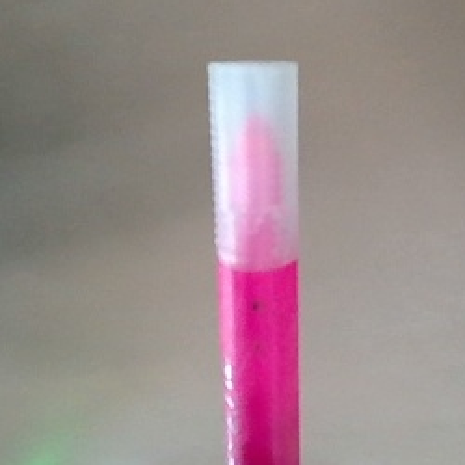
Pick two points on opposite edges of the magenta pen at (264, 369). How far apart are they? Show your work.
Physical size ≈ 1.4 cm
Edges: (224, 371), (299, 369)
Size in the image = √((299 - 224)² + (371 - 369)²) = 75 px
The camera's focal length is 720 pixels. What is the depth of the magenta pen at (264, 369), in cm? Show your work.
Depth = focal length · physical size / size in the image = 720 · 1.4 / 75 = 13.4 cm
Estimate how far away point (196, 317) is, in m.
0.43
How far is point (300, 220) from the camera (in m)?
0.35
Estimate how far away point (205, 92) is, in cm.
30.2
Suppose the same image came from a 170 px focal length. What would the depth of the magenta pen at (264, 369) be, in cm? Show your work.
Depth = focal length · physical size / size in the image = 170 · 1.4 / 75 = 3.2 cm
